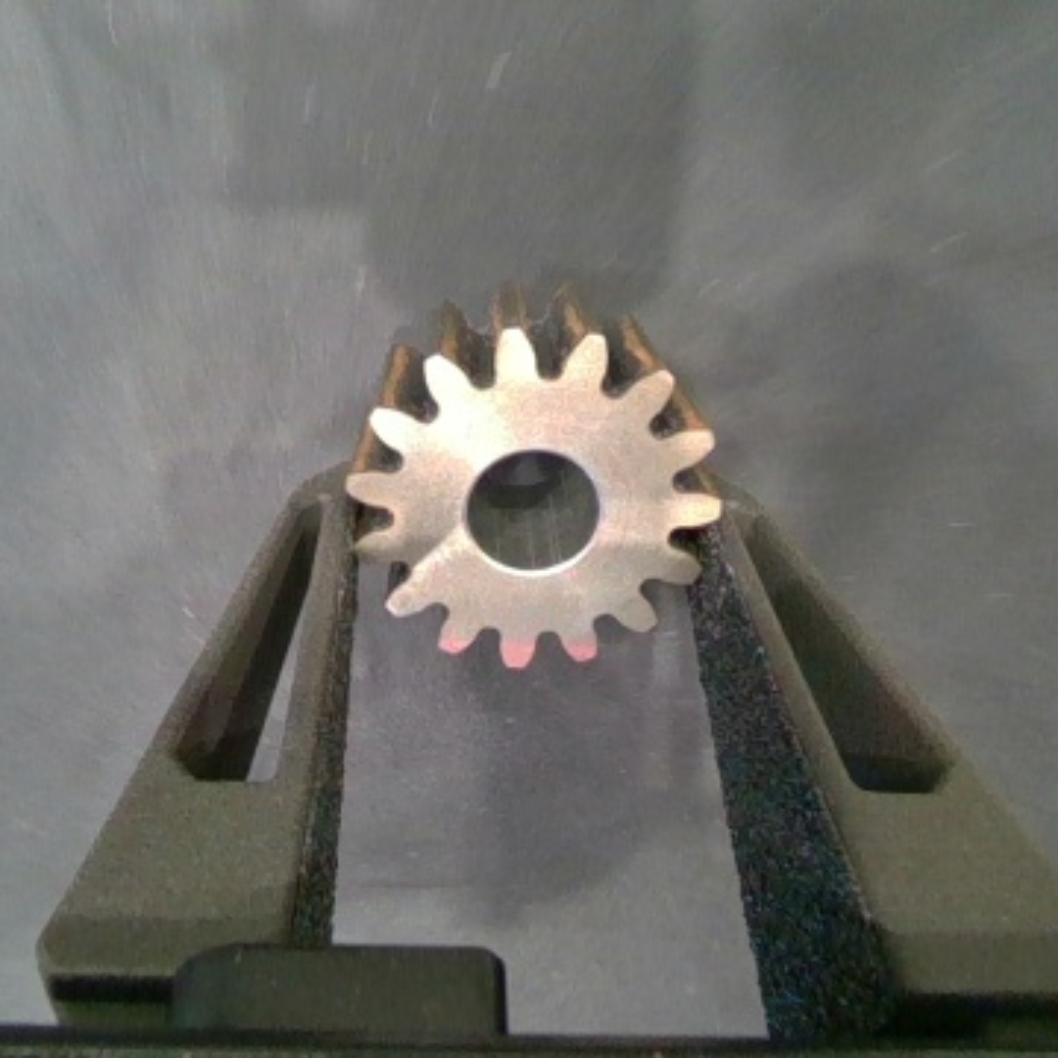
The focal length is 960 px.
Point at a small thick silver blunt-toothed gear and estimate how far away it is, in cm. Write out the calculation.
Pixel: (539, 439)
Opposite edges: (370, 423), (675, 531)
Size in pixels = sqrt((675 - 370)^2 + (531 - 423)^2) = 324 px
Physical size: about 3.8 cm
Depth = focal length * physical size / size in pixels = 960 * 3.8 / 324 = 11.3 cm
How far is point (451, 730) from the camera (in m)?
0.163
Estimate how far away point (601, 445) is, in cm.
10.9
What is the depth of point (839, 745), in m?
0.089
